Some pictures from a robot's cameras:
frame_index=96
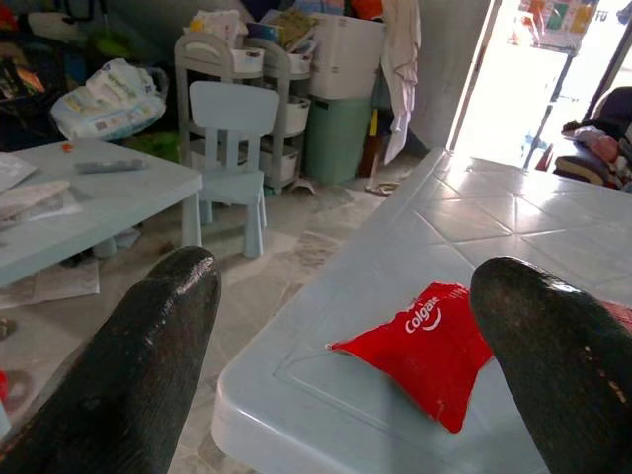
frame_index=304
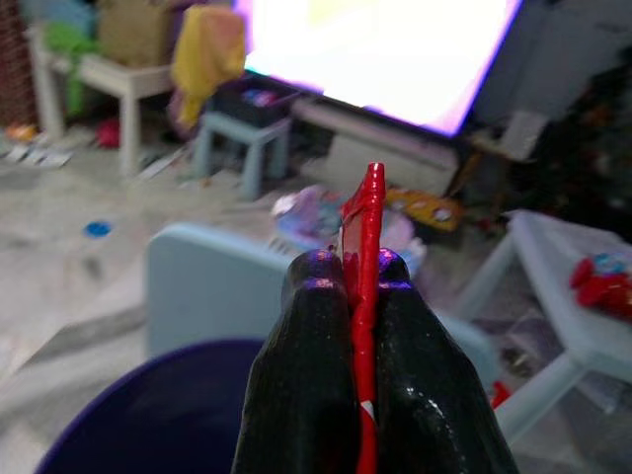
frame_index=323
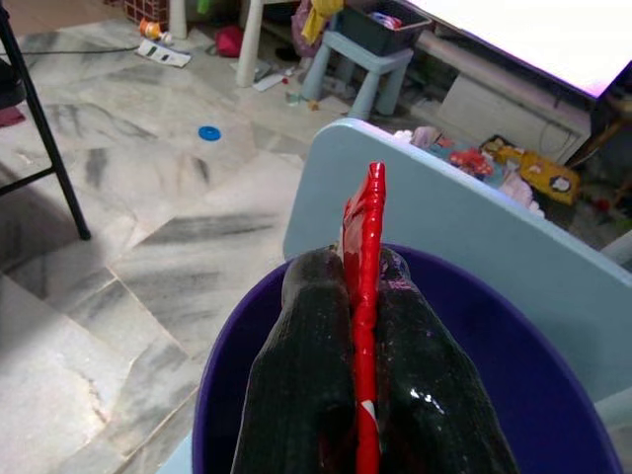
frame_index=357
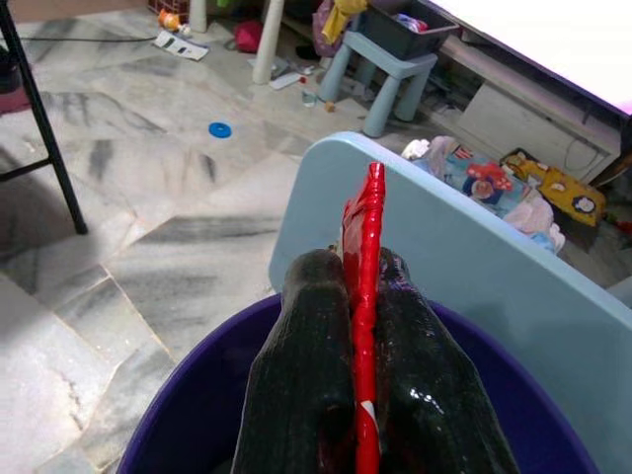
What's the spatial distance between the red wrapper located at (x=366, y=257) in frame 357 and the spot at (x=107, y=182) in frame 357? 110.0 centimeters
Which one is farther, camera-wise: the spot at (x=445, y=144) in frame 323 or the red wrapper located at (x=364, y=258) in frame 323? The spot at (x=445, y=144) in frame 323
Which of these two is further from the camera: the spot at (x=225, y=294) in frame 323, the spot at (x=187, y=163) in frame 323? The spot at (x=187, y=163) in frame 323
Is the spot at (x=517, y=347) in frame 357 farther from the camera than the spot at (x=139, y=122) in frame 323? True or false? False
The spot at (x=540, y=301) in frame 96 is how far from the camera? 7.8 centimeters
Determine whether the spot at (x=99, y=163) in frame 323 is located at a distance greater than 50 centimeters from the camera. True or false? True
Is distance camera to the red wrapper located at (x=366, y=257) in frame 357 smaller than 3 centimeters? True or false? False
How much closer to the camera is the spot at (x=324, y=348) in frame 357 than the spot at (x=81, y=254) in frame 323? 85.2 centimeters
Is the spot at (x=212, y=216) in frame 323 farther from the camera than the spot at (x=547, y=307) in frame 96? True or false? True
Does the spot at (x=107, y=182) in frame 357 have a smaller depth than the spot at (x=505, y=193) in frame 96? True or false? False
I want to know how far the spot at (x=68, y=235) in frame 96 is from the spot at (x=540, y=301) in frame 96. 96.8 centimeters
